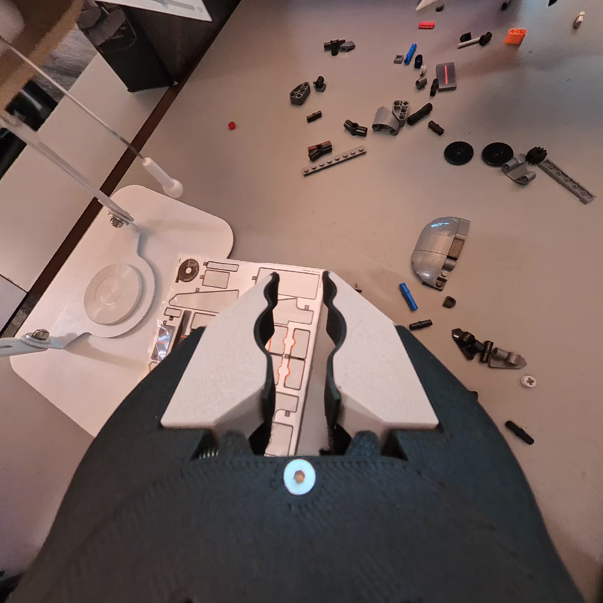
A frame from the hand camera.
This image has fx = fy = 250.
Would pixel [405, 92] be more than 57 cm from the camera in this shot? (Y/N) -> N
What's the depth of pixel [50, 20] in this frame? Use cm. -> 11.2 cm
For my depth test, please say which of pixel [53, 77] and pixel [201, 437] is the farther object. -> pixel [53, 77]
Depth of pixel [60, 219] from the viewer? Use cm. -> 29.7 cm
